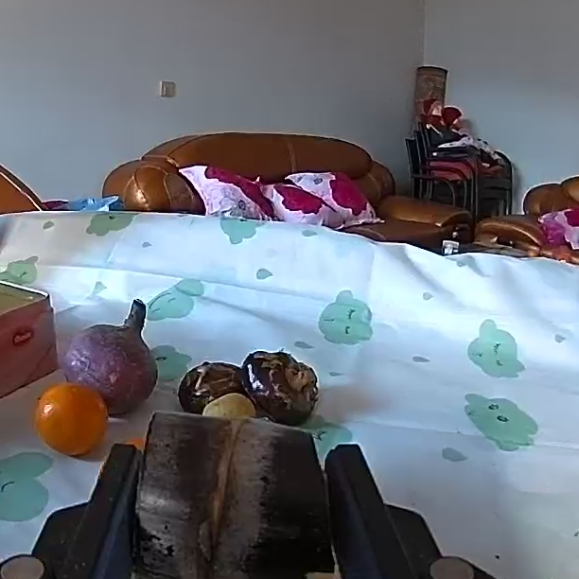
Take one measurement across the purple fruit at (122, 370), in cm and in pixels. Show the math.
Real size ≈ 4.7 cm
Edge pixels: (96, 325), (141, 403)
Size in the image = √((141 - 96)² + (403 - 325)²) = 90 px
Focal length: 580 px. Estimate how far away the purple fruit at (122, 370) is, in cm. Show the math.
Distance from the camera = focal length × real size / size in the image = 580 × 4.7 / 90 = 30.3 cm
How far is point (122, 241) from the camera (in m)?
0.548
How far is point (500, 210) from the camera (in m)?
3.977
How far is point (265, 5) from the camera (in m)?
3.283
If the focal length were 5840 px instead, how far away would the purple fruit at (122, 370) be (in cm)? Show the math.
Distance from the camera = focal length × real size / size in the image = 5840 × 4.7 / 90 = 305.0 cm
